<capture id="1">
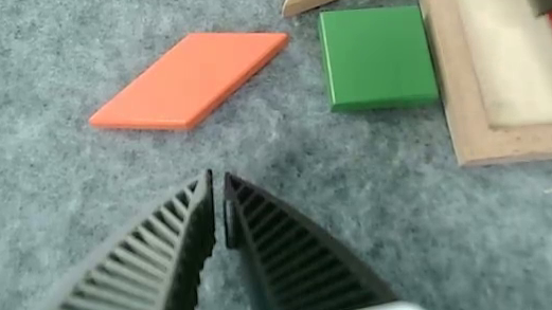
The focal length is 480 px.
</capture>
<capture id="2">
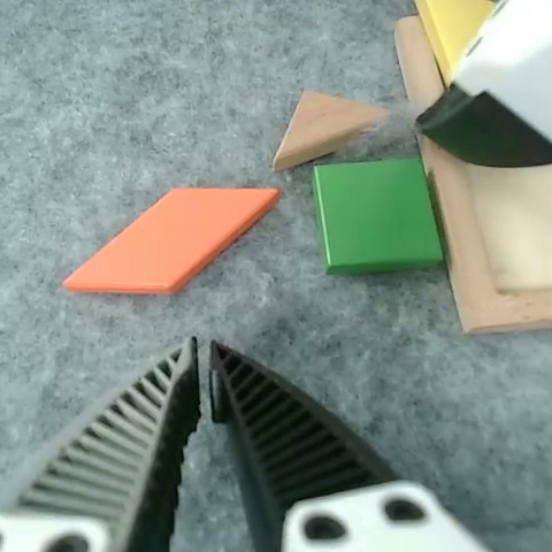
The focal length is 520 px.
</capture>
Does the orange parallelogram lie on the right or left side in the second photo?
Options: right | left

left

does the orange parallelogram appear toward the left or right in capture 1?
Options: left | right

left

